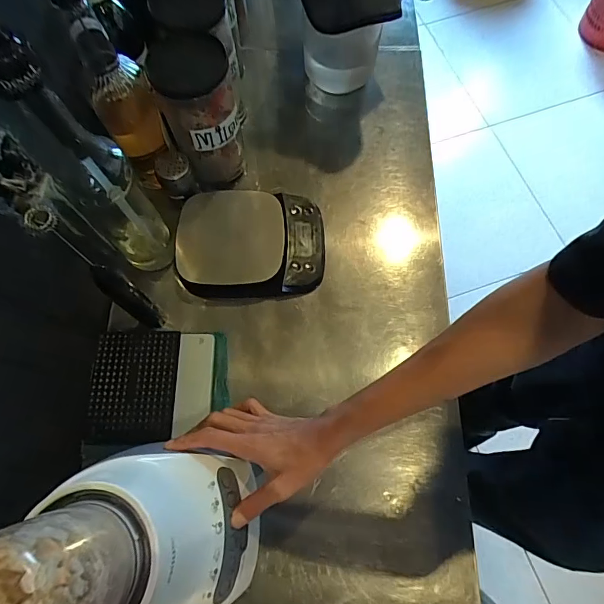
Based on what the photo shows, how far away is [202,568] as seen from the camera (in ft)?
1.167

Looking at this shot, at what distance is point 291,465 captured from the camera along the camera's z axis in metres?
0.386

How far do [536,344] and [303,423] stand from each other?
0.765 ft

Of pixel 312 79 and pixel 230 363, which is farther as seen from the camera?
pixel 312 79

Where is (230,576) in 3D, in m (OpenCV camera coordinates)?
(-0.068, 0.261, 0.381)

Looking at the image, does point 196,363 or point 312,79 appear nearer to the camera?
point 196,363

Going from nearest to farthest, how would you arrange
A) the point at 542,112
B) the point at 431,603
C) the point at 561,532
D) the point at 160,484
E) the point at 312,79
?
the point at 160,484
the point at 431,603
the point at 561,532
the point at 312,79
the point at 542,112

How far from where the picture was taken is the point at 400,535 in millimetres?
453

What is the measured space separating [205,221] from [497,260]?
3.856 feet

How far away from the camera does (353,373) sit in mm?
522

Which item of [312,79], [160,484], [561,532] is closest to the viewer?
[160,484]

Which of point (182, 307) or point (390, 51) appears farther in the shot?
point (390, 51)

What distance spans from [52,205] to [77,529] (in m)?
0.332

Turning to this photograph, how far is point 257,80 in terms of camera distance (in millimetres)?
664

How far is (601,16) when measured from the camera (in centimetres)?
168.4

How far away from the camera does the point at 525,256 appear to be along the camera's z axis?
1411 millimetres

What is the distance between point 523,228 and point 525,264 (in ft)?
0.461

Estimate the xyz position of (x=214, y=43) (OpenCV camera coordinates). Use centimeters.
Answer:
(-10.0, -29.4, 45.6)

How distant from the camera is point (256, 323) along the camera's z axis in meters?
0.541

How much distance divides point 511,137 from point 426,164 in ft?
4.304

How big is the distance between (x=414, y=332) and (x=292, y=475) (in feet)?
0.823

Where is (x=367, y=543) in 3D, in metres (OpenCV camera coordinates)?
(0.074, 0.272, 0.452)

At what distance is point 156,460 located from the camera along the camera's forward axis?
1.197ft
